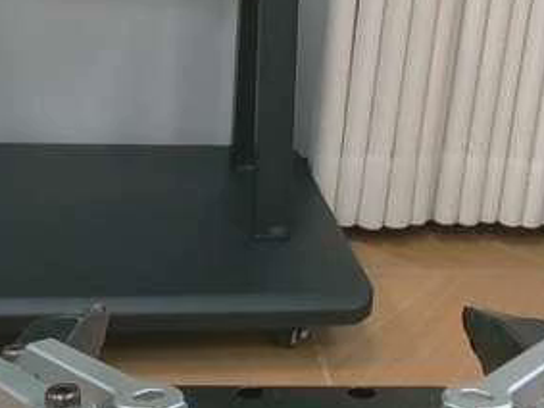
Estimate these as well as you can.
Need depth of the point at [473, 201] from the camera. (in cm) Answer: 103.1 centimetres.
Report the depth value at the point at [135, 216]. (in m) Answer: 0.867 metres.
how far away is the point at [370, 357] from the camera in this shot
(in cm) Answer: 80.5 centimetres.
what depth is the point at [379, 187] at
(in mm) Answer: 997 millimetres.
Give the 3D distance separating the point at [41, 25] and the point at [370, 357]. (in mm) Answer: 623 millimetres.
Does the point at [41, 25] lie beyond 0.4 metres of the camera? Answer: Yes.
